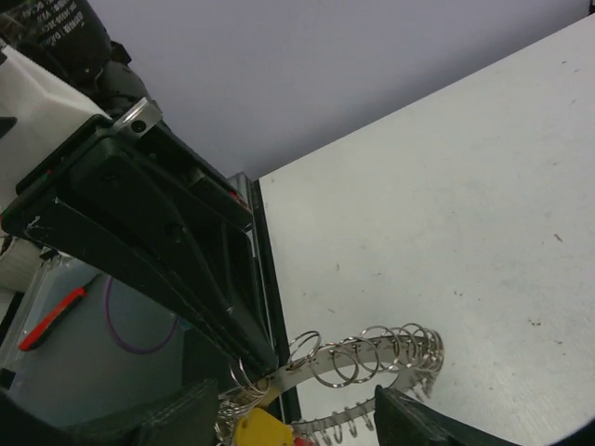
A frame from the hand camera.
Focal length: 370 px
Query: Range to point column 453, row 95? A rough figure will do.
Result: 64 cm
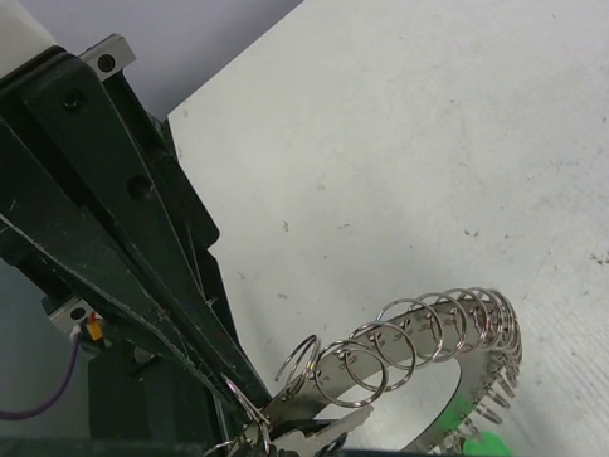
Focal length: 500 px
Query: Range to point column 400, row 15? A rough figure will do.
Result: 50 cm
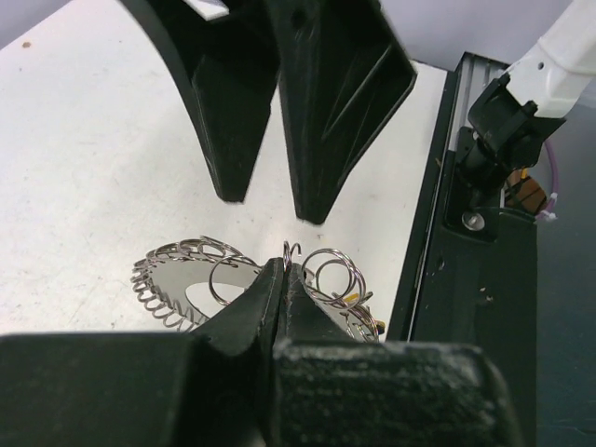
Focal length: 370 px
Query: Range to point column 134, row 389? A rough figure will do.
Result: 3 cm
